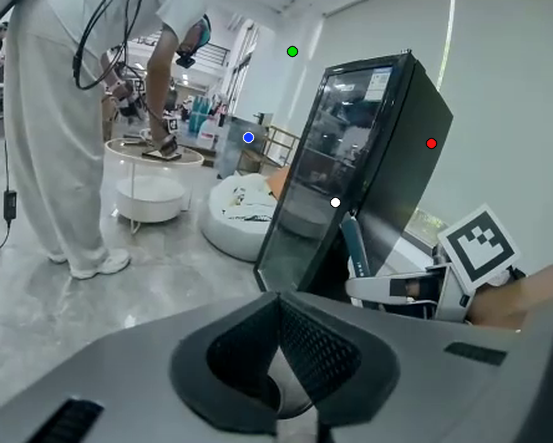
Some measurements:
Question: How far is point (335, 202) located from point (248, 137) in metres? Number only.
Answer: 1.92

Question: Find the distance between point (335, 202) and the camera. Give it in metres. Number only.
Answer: 0.53

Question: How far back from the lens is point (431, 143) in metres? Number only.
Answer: 0.49

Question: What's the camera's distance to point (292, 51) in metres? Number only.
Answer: 1.90

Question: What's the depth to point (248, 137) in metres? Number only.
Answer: 2.11

